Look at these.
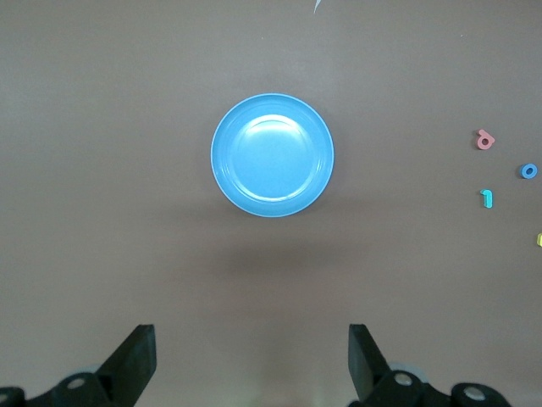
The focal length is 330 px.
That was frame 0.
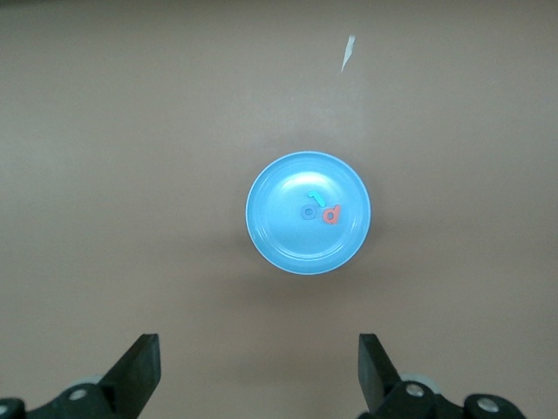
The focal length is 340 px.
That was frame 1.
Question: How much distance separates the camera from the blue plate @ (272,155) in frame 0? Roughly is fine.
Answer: approximately 54 cm

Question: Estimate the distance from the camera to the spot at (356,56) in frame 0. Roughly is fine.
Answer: approximately 51 cm

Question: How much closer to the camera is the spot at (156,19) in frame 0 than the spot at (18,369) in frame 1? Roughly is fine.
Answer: 12 cm

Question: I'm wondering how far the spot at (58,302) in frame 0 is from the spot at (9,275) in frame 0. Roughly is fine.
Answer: approximately 10 cm

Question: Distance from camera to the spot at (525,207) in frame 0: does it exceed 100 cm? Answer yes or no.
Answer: no

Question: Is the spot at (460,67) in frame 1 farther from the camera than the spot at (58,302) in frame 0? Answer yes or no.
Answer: no

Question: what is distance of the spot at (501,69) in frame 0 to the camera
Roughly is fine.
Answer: approximately 52 cm

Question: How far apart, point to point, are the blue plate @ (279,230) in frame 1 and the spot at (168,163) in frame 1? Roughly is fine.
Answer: approximately 22 cm

